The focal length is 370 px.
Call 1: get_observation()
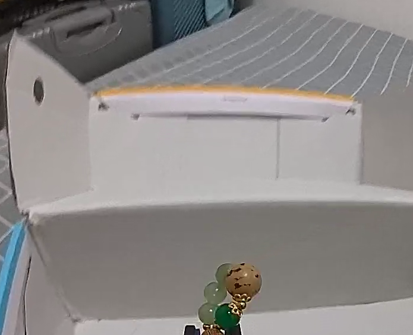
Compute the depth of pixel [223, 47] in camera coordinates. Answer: Close to 35.5 in.
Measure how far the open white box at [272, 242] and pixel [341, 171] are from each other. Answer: I get 10.3 in.
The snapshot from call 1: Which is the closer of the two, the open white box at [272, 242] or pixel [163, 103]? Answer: The open white box at [272, 242], it seems.
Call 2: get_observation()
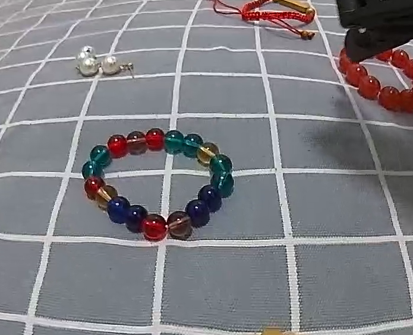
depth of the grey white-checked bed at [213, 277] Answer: Roughly 5.1 in from the viewpoint.
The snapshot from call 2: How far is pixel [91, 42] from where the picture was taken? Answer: I'd estimate 10.2 in.
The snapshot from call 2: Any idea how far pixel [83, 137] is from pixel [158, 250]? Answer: Around 3.1 in, point to point.
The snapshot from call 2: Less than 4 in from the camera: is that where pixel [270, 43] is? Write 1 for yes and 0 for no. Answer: 0
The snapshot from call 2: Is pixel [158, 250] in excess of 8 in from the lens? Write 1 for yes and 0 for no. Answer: 0
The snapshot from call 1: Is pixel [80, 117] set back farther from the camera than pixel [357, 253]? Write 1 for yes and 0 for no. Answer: 1
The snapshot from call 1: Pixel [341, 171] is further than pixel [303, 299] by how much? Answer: Estimated 7.0 in.
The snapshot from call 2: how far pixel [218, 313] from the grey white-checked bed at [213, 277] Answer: Close to 0.6 in.
